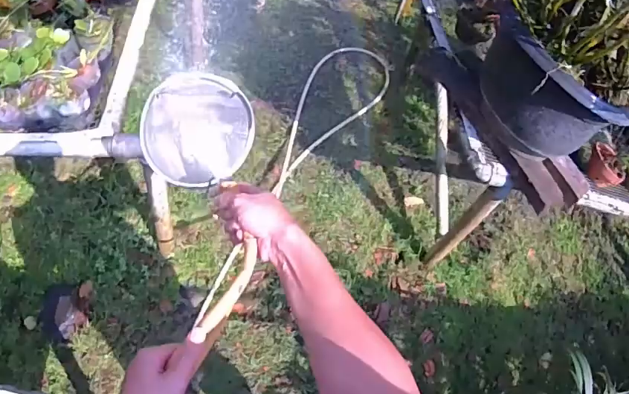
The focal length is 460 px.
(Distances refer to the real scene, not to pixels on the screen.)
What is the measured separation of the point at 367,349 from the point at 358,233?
4.216ft

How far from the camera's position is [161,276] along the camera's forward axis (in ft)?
4.866

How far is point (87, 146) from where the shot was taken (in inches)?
39.36

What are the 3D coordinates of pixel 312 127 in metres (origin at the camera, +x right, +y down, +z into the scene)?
(-0.002, -0.283, 1.879)

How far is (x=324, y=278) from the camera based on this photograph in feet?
1.640

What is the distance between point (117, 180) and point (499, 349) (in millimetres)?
1595

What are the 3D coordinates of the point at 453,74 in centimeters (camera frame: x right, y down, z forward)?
(42.7, -36.2, 129.2)

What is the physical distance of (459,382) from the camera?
1522 millimetres

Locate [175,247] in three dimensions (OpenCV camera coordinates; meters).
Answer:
(-0.483, 0.173, 1.535)

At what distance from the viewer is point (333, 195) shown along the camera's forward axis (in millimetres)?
1765

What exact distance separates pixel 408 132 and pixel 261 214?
1544mm

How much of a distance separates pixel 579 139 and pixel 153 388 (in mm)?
1085

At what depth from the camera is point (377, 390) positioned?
411 millimetres

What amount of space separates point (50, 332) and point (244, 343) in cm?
66.7

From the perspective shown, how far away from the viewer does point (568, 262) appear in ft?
6.154

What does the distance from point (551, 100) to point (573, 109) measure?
0.212 feet

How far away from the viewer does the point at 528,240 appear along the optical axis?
1.873 metres

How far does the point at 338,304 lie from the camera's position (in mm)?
480
